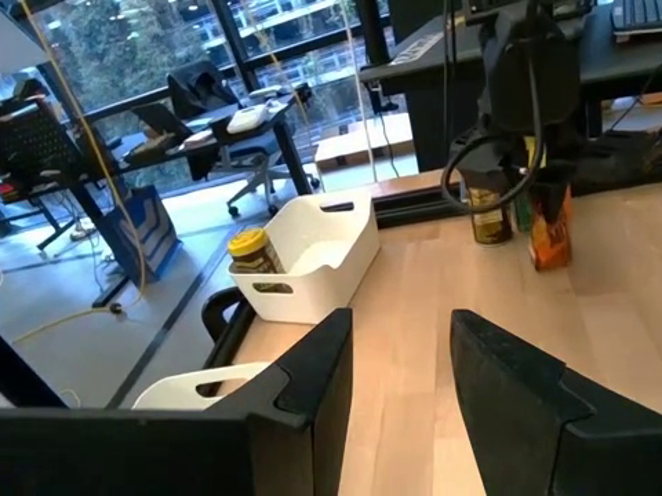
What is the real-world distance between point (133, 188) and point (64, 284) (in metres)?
1.00

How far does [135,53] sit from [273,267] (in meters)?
3.47

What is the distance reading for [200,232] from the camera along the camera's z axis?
318.1 centimetres

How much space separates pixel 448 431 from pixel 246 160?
2.88m

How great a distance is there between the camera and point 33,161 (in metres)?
2.10

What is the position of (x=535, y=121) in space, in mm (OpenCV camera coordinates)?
(141, -87, 301)

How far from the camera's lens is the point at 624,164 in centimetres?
33.3

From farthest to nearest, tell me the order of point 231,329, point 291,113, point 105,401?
1. point 291,113
2. point 105,401
3. point 231,329

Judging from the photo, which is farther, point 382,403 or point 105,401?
point 105,401

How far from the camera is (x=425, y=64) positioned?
917 mm

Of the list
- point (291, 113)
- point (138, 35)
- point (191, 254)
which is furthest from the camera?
point (138, 35)

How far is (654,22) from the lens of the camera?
780 mm

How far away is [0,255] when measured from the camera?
390.5cm

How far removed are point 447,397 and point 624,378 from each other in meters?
0.14

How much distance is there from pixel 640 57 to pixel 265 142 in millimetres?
2414

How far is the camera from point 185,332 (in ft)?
7.21

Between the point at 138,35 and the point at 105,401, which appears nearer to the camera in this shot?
the point at 105,401

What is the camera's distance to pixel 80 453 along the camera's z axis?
3.6 centimetres

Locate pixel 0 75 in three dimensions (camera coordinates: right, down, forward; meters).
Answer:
(-2.275, -1.193, 3.155)

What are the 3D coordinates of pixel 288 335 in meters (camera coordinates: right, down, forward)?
(-0.050, 0.105, 0.536)

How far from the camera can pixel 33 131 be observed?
2.02 m

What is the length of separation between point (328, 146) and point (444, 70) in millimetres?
2601

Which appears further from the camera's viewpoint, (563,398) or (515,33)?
(515,33)
